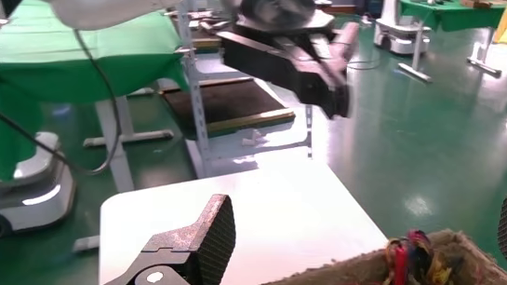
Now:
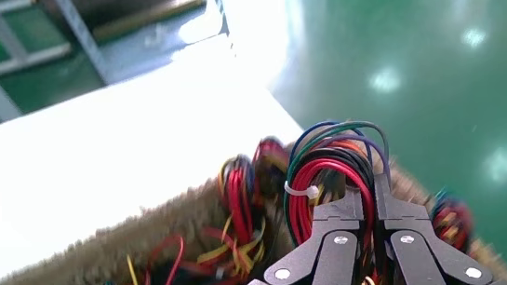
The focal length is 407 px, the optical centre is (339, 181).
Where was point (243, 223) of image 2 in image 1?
[400, 283]
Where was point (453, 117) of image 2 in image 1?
[497, 249]
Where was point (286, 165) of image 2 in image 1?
[429, 250]
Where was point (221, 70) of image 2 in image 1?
[324, 176]
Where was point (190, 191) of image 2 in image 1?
[363, 255]
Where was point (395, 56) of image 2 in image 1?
[448, 186]
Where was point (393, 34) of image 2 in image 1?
[446, 168]
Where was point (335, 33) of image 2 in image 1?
[396, 158]
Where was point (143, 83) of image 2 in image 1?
[261, 175]
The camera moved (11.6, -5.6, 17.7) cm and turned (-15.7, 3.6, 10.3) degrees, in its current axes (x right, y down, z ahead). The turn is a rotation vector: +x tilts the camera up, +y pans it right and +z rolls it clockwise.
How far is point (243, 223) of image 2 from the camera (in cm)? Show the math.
Match in image 1: (400, 283)
Lens distortion: small
With the camera's turn undone = (400, 283) rotated by (15.7, -3.6, -10.3) degrees = (380, 160)
Parallax in x = 380 - 243 = 137 px
Pixels from centre = 380 - 339 = 41 px
Depth = (focal length × move right - pixels from centre × move ahead) / parallax = (407 × 11.6 - 41 × 17.7) / 137 = (4721.2 - 725.7) / 137 = 3995.5 / 137 = 29.2 cm
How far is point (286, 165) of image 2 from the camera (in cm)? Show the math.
Match in image 1: (429, 250)
Lens distortion: small
With the camera's turn undone = (429, 250) rotated by (15.7, -3.6, -10.3) degrees = (403, 123)
Parallax in x = 403 - 286 = 117 px
Pixels from centre = 403 - 339 = 64 px
Depth = (focal length × move right - pixels from centre × move ahead) / parallax = (407 × 11.6 - 64 × 17.7) / 117 = (4721.2 - 1132.8) / 117 = 3588.4 / 117 = 30.7 cm
